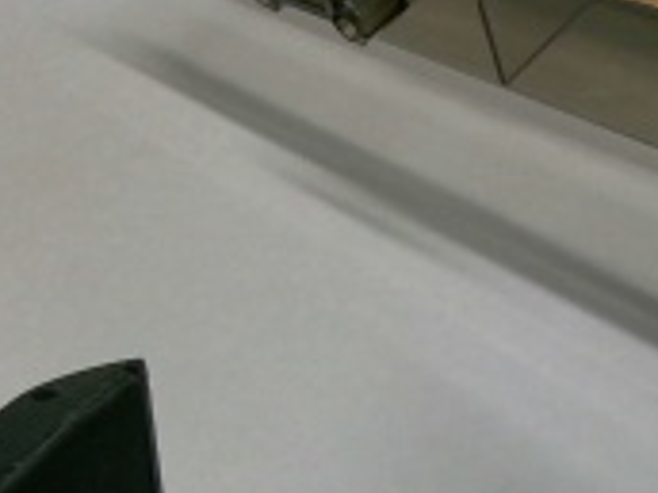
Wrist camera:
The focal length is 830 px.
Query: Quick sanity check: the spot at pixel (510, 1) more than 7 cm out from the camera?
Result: yep
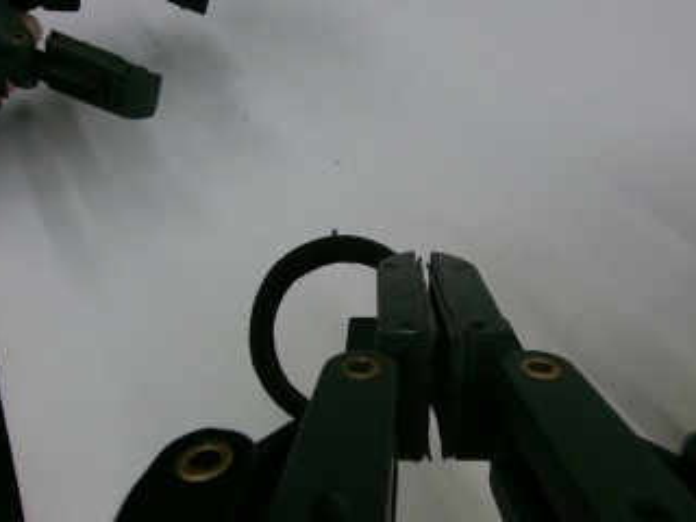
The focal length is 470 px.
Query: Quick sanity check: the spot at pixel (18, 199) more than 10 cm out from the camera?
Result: yep
